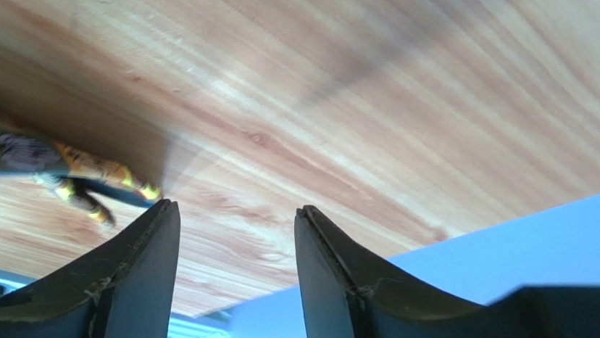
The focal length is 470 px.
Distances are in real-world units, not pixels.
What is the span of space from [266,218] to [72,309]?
194 millimetres

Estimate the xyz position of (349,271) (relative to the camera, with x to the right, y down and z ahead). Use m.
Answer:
(0.009, 0.019, 0.088)

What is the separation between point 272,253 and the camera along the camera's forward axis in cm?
29.9

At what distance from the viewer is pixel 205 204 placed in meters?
0.24

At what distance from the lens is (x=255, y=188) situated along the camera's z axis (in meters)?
0.22

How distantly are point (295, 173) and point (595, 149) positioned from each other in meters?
0.12

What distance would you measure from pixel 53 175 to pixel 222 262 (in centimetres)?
15.2

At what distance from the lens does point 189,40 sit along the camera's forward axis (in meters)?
0.14

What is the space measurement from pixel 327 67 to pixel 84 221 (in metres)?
0.18

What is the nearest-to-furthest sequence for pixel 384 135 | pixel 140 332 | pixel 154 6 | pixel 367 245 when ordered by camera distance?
pixel 140 332
pixel 154 6
pixel 384 135
pixel 367 245

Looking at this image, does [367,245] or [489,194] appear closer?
[489,194]

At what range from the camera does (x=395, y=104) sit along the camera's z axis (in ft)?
0.56

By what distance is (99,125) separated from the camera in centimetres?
17.6

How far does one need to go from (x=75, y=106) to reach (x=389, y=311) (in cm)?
14.7

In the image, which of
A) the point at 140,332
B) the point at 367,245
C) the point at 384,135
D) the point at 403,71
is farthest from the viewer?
the point at 367,245

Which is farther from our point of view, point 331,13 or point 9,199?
point 9,199

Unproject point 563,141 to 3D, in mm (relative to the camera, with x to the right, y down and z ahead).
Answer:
(101, -11, 195)

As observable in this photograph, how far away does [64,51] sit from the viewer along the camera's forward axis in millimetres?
140

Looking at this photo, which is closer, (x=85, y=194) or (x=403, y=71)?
(x=403, y=71)

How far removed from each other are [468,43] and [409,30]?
0.064 ft

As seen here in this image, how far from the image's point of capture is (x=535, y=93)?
169 millimetres

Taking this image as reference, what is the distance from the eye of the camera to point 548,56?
15.3cm

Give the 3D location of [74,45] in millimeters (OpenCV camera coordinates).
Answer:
(-72, -39, 139)
